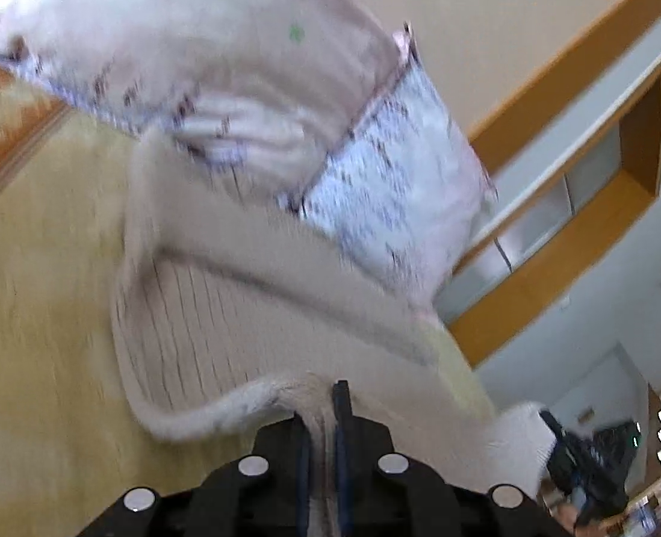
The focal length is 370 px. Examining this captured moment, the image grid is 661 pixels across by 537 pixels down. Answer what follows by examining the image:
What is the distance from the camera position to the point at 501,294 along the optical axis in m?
1.894

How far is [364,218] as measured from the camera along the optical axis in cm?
58.4

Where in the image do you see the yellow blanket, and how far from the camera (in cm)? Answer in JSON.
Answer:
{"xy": [11, 380], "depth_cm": 10.7}

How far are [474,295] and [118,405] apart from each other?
2.068 m

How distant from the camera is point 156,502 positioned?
61mm

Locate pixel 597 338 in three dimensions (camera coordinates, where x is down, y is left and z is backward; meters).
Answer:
(0.661, -2.843, -3.133)

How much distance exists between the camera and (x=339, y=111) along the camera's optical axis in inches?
20.29

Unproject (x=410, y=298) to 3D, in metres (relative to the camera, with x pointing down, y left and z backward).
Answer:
(0.059, -0.159, -0.727)

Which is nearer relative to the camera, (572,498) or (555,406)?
(572,498)

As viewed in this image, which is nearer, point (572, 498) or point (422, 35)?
point (572, 498)

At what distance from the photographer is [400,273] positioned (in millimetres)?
665

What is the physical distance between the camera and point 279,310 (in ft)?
1.082

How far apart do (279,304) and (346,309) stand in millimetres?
125

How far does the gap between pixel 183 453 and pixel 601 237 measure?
217.5 cm

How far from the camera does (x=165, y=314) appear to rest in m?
0.212

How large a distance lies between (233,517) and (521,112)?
0.986 metres

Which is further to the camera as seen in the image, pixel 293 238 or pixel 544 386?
pixel 544 386

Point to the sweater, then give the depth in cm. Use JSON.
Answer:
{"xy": [216, 332], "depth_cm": 24.0}

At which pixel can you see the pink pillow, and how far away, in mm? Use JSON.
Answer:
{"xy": [216, 31], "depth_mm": 329}

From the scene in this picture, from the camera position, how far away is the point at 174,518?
0.205 ft
